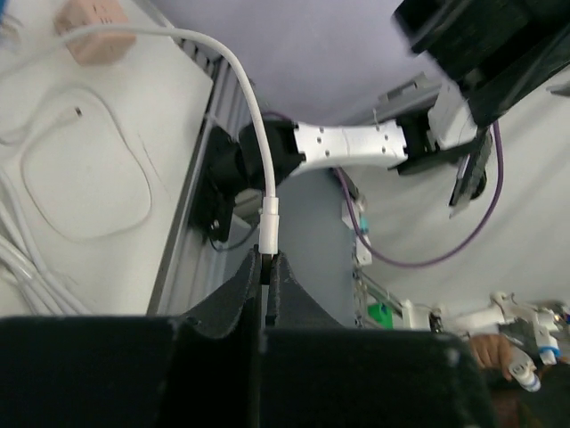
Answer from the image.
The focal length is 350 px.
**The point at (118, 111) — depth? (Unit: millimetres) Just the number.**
443

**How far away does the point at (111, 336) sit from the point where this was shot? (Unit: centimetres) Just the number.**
3.3

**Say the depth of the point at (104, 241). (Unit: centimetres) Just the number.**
37.8

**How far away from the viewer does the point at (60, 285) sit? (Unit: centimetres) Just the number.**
32.8

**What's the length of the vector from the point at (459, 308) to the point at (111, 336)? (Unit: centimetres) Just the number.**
224.8

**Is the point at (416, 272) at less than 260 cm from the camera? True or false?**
true

